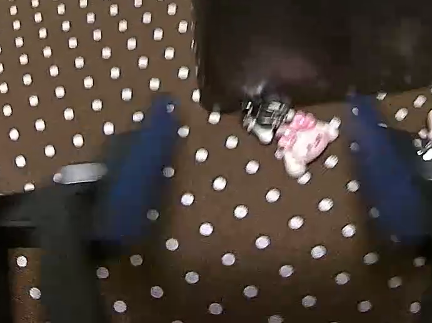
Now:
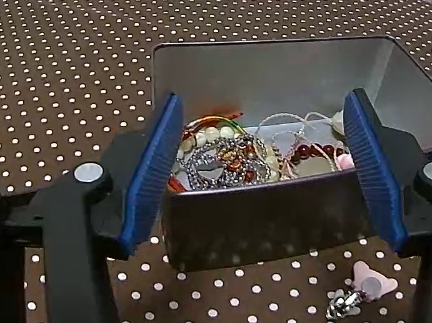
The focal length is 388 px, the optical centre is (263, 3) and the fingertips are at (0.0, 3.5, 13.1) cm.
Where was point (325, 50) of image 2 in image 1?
out of view
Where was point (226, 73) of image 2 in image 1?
out of view
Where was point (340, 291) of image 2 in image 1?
[417, 141]
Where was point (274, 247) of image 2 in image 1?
[331, 87]
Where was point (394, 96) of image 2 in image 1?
out of view
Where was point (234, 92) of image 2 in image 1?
out of view
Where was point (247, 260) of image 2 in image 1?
[299, 101]
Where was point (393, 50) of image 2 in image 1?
out of view
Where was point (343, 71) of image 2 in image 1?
out of view
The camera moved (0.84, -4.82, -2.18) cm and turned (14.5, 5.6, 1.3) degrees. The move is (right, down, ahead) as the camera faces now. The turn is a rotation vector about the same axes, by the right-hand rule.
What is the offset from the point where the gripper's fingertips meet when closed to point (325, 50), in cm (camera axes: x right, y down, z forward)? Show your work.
Match in image 1: out of view, so can't triangulate
Depth ≈ 21.6 cm
Right of the camera = (x − centre x) × depth ÷ focal length = (325 − 263) × 21.6 ÷ 388 = 3.5 cm
Down from the camera = (y − centre y) × depth ÷ focal length = (50 − 3) × 21.6 ÷ 388 = 2.6 cm
From the fingertips = (right, down, depth) − fingertips = (3.5, 2.6, 21.6) − (0.0, 3.5, 13.1) = (3.5, -0.9, 8.5) cm
Would closing now pinch that exact spot? no
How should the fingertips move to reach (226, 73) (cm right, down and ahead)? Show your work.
Match in image 1: out of view, so can't triangulate
Depth ≈ 20.6 cm
Right of the camera = (x − centre x) × depth ÷ focal length = (226 − 263) × 20.6 ÷ 388 = -2.0 cm
Down from the camera = (y − centre y) × depth ÷ focal length = (73 − 3) × 20.6 ÷ 388 = 3.7 cm
From the fingertips = (right, down, depth) − fingertips = (-2.0, 3.7, 20.6) − (0.0, 3.5, 13.1) = (-2.0, 0.2, 7.5) cm
Would closing now pinch that exact spot? no
